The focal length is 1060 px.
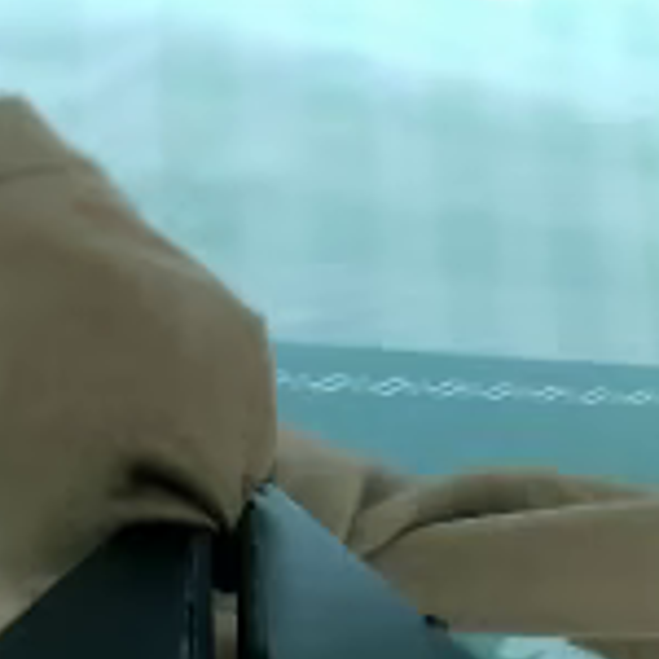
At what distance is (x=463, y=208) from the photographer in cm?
58.3

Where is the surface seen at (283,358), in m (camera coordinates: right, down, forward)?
(-0.022, 0.013, 0.497)

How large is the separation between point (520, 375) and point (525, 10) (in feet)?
0.748

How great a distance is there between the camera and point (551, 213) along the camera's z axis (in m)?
0.615

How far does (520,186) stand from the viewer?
609mm

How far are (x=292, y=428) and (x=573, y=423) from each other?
185 millimetres

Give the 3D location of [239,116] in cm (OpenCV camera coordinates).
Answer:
(-4.5, -10.5, 52.2)

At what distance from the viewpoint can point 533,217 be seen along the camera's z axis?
23.91 inches

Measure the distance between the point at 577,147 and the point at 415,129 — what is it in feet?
0.383

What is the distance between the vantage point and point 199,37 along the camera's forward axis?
1.721 ft

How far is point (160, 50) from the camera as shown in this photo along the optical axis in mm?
510

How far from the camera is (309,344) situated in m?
0.507

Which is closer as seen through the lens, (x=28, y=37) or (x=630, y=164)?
(x=28, y=37)

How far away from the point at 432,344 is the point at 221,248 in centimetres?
12.5

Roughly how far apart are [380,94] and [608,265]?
0.560 ft

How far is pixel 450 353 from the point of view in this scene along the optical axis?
552 mm

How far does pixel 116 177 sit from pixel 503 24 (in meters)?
0.279

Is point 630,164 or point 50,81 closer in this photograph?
point 50,81

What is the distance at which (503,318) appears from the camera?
0.577 meters

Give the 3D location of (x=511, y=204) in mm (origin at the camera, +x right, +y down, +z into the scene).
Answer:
(101, -70, 601)
